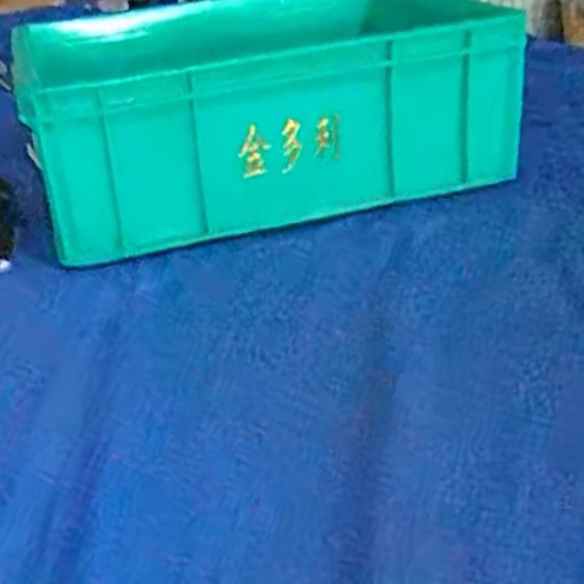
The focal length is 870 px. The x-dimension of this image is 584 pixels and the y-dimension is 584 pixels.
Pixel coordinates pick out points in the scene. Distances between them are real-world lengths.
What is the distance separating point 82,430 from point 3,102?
0.766 m

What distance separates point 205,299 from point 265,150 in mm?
133

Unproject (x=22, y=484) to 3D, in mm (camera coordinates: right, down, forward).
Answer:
(-227, 162, 731)

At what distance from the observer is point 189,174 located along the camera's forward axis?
0.688 meters

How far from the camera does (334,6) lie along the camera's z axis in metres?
0.890

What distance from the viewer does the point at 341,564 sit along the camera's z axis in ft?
2.364

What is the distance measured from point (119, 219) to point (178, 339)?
111mm

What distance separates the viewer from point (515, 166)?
0.753 metres

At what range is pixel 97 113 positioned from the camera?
0.629m

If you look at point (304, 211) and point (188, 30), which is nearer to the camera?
point (304, 211)

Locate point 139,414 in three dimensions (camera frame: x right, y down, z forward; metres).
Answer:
(-0.127, 0.101, 0.721)

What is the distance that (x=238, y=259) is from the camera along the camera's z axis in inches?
28.23

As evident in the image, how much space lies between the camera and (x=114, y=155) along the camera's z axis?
0.660 meters

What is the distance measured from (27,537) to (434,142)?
477 mm

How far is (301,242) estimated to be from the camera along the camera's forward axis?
2.387 ft

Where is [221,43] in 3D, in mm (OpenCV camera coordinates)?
(-73, -259, 884)

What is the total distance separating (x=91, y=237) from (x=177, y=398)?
0.490 ft

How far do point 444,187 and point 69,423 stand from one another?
1.244 ft

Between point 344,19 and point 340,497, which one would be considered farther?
point 344,19

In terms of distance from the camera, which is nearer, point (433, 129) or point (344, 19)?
point (433, 129)

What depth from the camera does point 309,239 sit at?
2.387 ft
